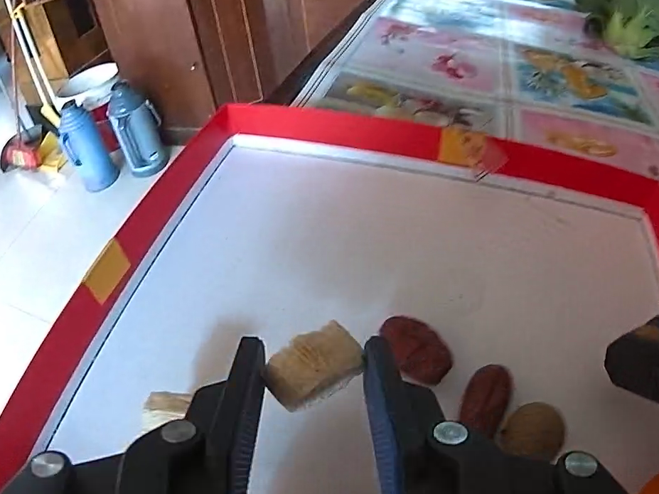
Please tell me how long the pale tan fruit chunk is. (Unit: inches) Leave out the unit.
1.0
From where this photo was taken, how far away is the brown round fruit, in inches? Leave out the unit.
4.5
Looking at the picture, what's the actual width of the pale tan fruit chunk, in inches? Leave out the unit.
0.7
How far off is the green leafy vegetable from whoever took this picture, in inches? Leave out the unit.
12.8
